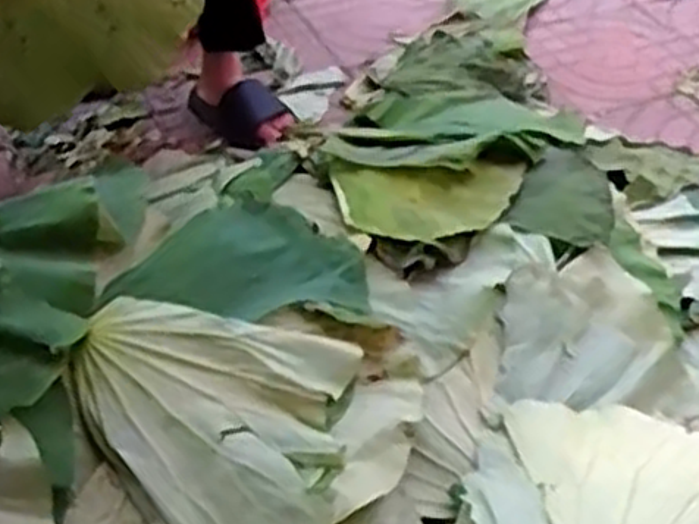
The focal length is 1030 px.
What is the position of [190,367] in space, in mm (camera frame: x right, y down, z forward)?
(-168, 111, 1080)

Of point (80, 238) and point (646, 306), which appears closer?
point (80, 238)

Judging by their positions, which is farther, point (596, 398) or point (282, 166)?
point (282, 166)

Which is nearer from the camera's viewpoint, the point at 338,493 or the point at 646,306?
the point at 338,493

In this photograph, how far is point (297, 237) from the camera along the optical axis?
1.262 m

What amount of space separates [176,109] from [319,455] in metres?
0.887

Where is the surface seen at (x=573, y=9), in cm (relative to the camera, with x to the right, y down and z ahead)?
(42.3, -48.1, 200.7)

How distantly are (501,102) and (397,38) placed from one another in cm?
27.9

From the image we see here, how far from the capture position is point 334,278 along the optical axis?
3.945ft

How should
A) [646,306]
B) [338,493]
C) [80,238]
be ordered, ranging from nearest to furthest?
1. [338,493]
2. [80,238]
3. [646,306]

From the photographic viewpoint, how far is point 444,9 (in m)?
1.957

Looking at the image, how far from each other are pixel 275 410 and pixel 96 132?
0.799 m

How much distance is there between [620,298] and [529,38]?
73.6cm

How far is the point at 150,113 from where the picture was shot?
174.1cm

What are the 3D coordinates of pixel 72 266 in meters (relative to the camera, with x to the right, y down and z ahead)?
(-0.308, 0.005, 1.129)

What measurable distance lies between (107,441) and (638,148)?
0.984 m

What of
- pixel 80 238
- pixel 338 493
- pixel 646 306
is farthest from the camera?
pixel 646 306

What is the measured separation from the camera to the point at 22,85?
4.894 feet

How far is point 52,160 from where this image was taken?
1.676 m

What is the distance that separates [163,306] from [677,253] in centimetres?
70.7

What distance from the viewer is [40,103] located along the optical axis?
153.3 centimetres

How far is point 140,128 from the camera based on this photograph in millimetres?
1696

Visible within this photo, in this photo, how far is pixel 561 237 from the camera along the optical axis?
1.317 metres
